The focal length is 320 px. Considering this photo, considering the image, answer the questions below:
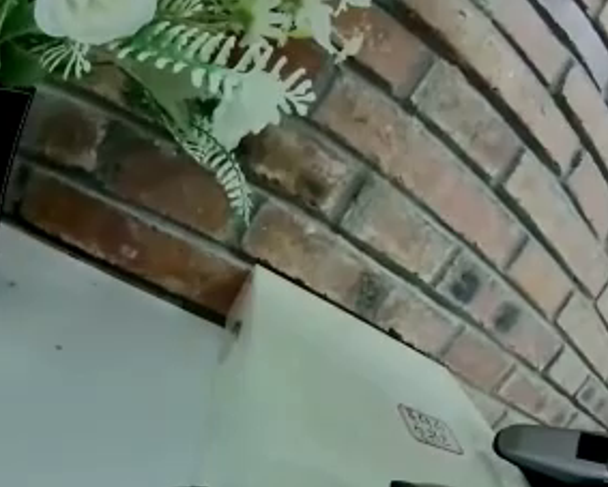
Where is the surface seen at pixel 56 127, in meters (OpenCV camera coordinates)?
(-0.194, -0.103, 0.230)

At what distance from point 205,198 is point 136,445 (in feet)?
0.619

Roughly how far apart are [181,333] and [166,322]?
0.015m

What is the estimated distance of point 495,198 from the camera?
29.9 cm

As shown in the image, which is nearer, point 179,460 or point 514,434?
point 179,460

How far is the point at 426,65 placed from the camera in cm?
26.4

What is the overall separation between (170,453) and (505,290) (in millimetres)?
357

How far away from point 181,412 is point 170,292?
0.129 m

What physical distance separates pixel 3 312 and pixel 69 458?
0.109 meters

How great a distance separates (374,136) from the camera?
27.1 cm

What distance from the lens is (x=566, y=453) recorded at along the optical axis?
0.460 feet

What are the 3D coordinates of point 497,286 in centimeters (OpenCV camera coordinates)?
(21.1, 3.8, 32.3)

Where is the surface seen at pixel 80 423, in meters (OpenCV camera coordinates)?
(-0.111, 0.081, 0.122)

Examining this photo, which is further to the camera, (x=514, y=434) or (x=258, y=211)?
(x=258, y=211)

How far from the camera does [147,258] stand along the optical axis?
0.263 m

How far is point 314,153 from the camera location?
0.877 ft

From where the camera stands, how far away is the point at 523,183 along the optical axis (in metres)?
0.300

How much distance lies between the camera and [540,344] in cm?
35.6

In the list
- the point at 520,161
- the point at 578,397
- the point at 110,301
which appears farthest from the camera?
the point at 578,397

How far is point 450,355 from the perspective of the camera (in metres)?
0.335

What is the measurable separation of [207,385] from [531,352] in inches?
15.85

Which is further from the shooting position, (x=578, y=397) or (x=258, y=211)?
(x=578, y=397)

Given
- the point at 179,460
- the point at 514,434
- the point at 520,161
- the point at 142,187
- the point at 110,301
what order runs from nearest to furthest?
the point at 179,460 → the point at 514,434 → the point at 110,301 → the point at 142,187 → the point at 520,161
